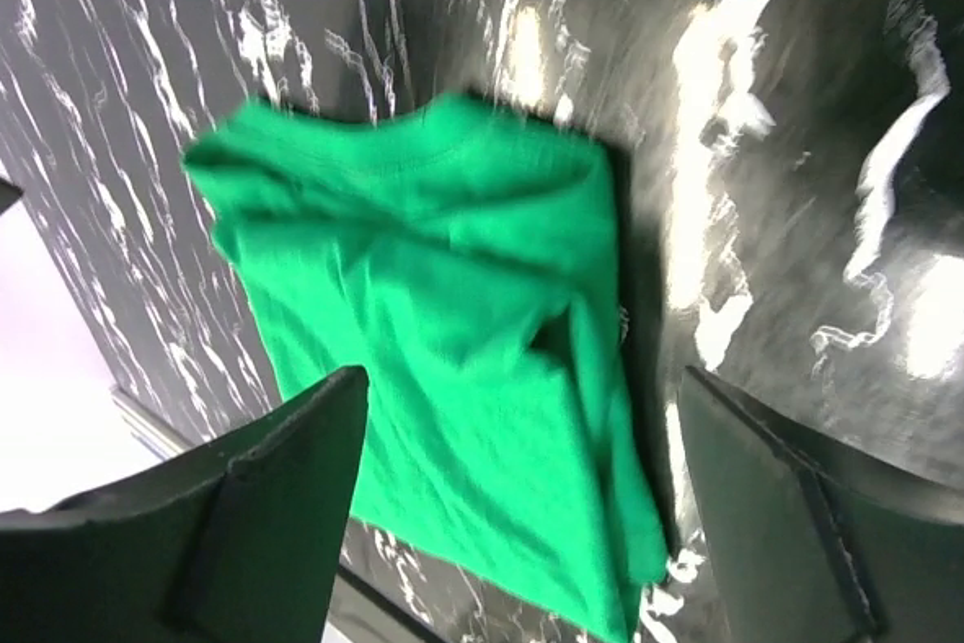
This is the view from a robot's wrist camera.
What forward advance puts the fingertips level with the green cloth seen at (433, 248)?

approx. 86 millimetres

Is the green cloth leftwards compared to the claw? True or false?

true

